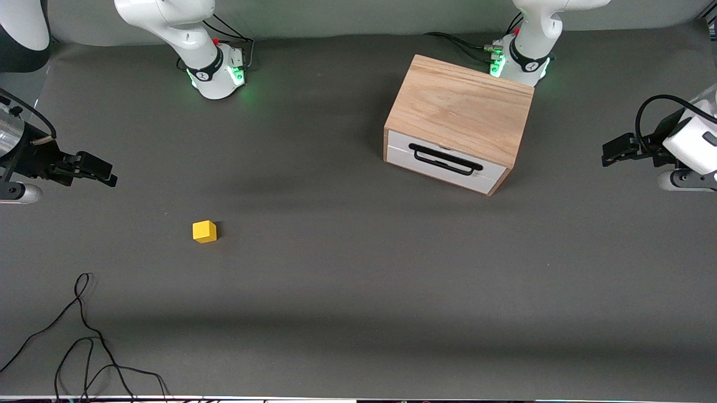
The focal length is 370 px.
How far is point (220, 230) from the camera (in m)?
1.10
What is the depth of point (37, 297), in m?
1.06
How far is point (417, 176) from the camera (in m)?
1.13
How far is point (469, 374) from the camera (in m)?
0.94
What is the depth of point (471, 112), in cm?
96.0
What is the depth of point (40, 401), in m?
0.97
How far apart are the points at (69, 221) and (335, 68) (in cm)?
98.5
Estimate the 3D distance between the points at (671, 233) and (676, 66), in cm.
61.1
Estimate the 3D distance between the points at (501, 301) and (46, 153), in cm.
103.0
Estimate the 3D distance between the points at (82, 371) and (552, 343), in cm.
121.3
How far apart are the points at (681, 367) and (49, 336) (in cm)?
167.5
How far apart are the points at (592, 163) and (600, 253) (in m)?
0.28
